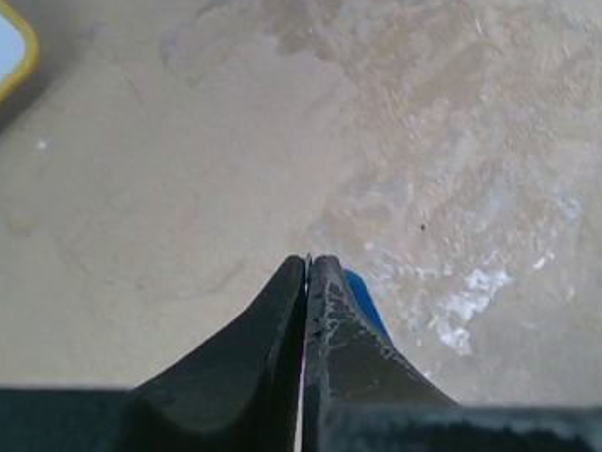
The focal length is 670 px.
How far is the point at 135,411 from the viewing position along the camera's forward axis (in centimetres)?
3.5

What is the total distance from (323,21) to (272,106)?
0.052 m

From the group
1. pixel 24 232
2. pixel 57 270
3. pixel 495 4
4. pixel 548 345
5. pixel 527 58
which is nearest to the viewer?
pixel 548 345

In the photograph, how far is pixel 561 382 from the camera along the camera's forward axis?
18.3cm

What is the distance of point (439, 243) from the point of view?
22.2cm

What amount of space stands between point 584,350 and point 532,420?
0.168 meters

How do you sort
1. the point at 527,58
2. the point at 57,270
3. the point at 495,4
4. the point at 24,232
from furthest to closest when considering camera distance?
the point at 24,232 → the point at 57,270 → the point at 495,4 → the point at 527,58

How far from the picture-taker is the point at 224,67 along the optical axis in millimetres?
322

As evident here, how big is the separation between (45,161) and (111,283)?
0.341 feet

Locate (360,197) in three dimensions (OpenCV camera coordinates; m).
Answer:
(0.022, -0.011, 0.246)

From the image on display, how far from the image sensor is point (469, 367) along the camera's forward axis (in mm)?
197

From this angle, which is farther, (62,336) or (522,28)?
(62,336)

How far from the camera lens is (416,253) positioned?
22.4 centimetres

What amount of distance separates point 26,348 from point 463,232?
18.3cm

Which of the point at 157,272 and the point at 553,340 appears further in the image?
the point at 157,272

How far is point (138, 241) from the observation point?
0.286 m

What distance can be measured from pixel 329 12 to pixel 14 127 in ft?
0.633

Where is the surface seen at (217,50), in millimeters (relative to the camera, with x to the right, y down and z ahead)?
(-42, -89, 333)

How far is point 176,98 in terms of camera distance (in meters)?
0.327

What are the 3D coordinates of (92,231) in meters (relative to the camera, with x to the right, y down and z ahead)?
(-0.092, 0.002, 0.302)

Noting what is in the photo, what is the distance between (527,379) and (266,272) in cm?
10.1

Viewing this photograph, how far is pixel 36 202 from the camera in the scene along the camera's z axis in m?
0.332
